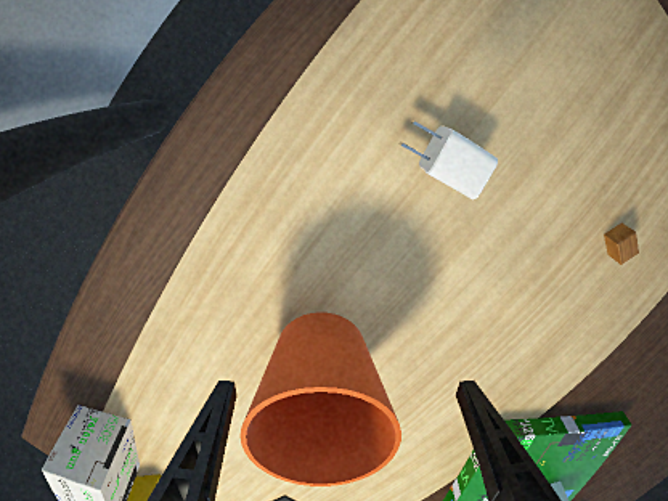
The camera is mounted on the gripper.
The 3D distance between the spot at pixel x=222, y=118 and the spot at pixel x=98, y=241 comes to 100.8 centimeters.
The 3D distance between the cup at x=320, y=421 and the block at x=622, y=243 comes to 23.1 centimeters.
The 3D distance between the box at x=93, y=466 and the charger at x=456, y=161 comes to 32.4 centimeters.
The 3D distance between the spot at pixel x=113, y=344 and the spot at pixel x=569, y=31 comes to 36.8 centimeters.
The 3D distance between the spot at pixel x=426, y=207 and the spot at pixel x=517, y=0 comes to 13.3 centimeters.
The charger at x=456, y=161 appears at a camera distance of 18.5 centimeters.
